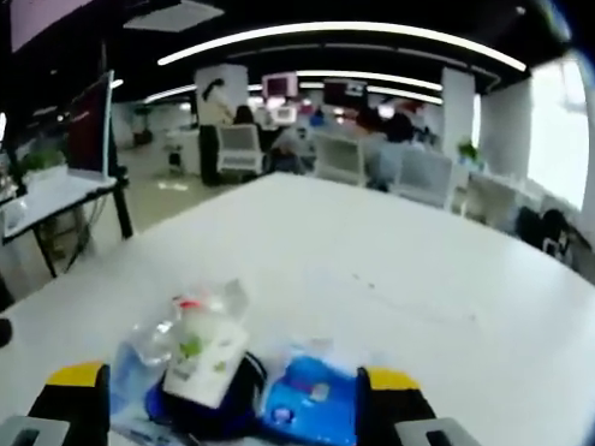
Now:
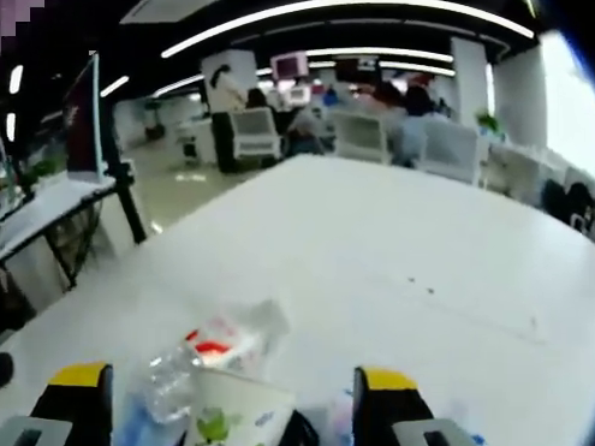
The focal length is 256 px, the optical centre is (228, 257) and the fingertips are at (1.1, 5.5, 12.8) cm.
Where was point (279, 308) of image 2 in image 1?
[245, 294]
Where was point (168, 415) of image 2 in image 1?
[151, 359]
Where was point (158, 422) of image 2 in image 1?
[143, 363]
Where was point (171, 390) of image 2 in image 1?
[155, 341]
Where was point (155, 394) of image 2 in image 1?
[142, 343]
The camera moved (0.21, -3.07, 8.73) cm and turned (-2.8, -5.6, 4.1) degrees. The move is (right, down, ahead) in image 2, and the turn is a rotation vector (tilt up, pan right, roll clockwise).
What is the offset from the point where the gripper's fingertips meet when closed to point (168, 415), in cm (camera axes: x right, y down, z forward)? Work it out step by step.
Match in image 1: (151, 359)
Lens distortion: too large to triangulate
Depth ~ 20.0 cm
Right of the camera ~ -5.6 cm
Down from the camera ~ 14.7 cm
From the fingertips = (right, down, depth) - fingertips = (-5.6, 14.7, 20.0) - (1.1, 5.5, 12.8) = (-6.7, 9.2, 7.2) cm
Between the fingers? no
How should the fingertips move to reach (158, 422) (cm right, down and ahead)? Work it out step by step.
Match in image 1: (143, 363)
Lens distortion: too large to triangulate
Depth ~ 19.4 cm
Right of the camera ~ -6.5 cm
Down from the camera ~ 15.3 cm
From the fingertips = (right, down, depth) - fingertips = (-6.5, 15.3, 19.4) - (1.1, 5.5, 12.8) = (-7.6, 9.8, 6.6) cm
Between the fingers? no
